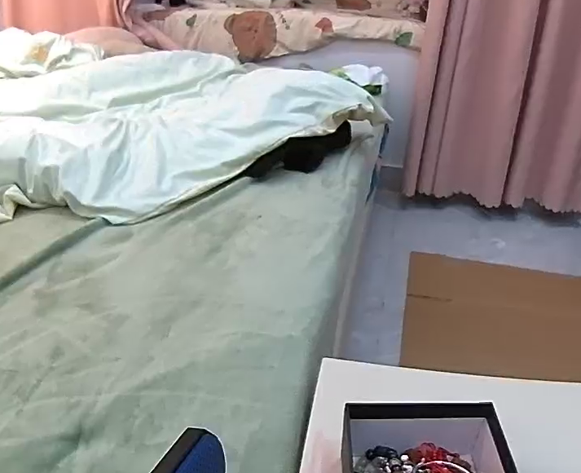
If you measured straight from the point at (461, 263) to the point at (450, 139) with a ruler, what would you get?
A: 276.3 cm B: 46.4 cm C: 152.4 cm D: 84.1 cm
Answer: B
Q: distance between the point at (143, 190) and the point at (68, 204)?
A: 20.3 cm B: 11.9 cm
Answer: B
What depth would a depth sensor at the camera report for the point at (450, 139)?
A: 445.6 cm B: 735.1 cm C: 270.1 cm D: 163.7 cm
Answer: D
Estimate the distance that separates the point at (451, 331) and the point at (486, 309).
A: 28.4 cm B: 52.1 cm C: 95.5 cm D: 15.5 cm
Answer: D
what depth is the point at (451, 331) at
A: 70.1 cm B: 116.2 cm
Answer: B
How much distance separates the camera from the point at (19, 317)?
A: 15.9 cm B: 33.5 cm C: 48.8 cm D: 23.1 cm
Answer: C
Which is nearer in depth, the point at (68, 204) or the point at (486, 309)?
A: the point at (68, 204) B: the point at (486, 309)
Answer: A
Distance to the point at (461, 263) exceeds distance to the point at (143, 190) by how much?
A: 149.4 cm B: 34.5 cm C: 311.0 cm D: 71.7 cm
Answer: D
